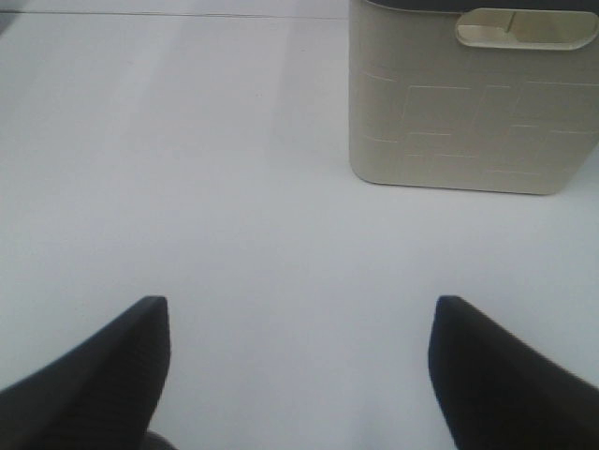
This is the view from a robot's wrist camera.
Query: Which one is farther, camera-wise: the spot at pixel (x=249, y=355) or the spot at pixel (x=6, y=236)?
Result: The spot at pixel (x=6, y=236).
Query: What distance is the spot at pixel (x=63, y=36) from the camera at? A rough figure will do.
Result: 66 centimeters.
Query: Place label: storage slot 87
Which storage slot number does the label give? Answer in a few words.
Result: Storage slot 87
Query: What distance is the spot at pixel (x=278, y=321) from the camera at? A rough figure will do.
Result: 39 centimeters.
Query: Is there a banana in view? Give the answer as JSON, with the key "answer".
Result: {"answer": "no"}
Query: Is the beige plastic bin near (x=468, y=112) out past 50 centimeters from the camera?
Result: No.
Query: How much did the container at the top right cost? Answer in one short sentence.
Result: The photo can't show what it cost.
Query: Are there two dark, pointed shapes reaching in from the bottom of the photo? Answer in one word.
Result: Yes
